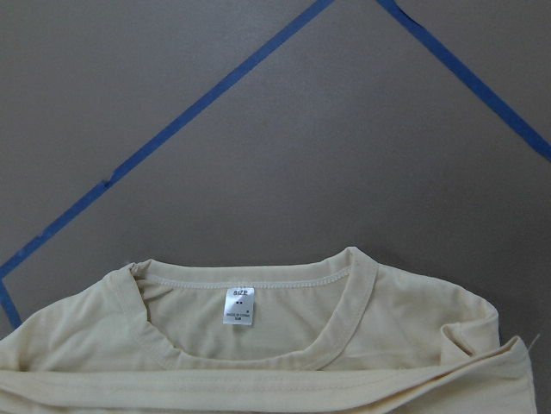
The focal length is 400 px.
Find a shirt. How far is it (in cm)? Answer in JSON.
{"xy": [347, 332], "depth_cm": 27.0}
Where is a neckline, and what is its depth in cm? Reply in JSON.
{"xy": [350, 262], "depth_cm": 27.3}
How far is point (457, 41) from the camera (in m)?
0.294
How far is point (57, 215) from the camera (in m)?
0.335
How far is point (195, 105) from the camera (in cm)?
32.9
